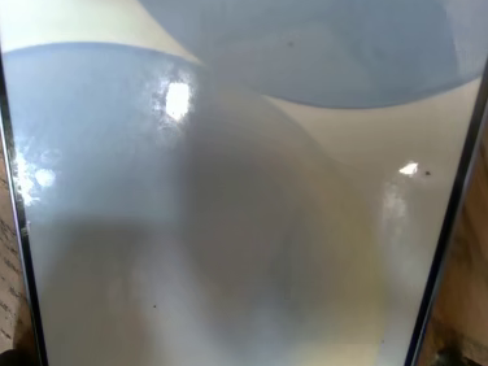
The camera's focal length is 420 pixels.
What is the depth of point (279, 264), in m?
0.083
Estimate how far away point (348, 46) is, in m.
0.067
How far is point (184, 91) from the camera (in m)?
0.070
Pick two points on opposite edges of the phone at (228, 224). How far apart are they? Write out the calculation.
Actual size ≈ 8.4 cm
Edge pixels: (16, 224), (452, 224)
Apparent size = 452 − 16 = 436 px
